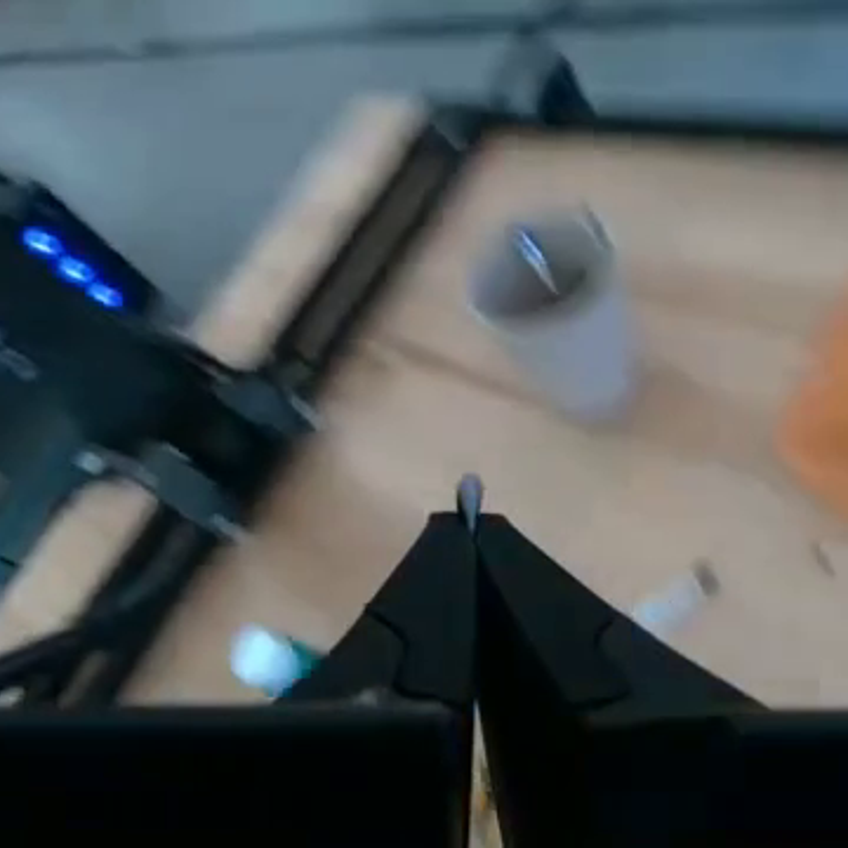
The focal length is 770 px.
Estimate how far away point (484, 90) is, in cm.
217.1
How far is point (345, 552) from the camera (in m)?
0.53
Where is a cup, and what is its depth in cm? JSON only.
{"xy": [550, 286], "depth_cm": 46.0}
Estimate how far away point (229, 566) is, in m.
0.58
